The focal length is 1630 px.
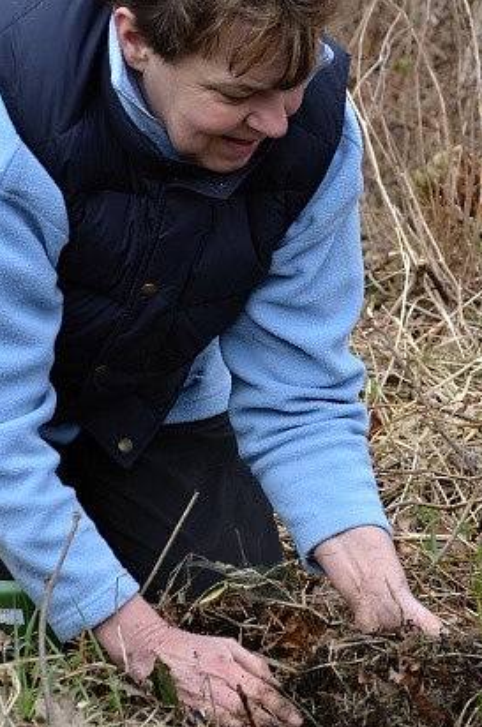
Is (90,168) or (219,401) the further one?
(219,401)

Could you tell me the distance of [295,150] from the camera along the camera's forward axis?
2693 millimetres

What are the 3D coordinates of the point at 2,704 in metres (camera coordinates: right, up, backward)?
(-0.36, -0.52, -2.45)

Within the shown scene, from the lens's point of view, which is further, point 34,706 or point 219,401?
point 219,401

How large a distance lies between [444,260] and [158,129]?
1.89 m

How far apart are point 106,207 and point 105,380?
15.7 inches

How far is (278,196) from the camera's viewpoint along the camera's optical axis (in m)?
2.75

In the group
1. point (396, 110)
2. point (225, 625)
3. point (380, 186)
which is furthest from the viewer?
point (396, 110)

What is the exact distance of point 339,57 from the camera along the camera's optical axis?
2745mm

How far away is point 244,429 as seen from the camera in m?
2.97

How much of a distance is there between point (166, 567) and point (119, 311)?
70 centimetres

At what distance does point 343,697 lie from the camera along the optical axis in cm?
250

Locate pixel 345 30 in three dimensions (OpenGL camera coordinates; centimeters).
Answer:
(33, 104, -509)

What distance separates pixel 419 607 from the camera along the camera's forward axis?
2628 mm

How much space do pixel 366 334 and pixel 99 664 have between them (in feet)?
5.80

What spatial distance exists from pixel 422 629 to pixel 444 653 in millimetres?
85

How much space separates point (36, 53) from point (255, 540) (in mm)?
1178

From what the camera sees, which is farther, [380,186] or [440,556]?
[380,186]

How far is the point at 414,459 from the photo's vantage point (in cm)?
363

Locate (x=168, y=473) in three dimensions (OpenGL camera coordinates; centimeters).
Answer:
(-15, -22, -327)

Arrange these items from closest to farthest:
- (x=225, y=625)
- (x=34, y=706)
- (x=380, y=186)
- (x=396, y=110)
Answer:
(x=34, y=706)
(x=225, y=625)
(x=380, y=186)
(x=396, y=110)

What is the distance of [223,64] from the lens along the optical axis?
2.37 meters

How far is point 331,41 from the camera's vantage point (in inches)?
111
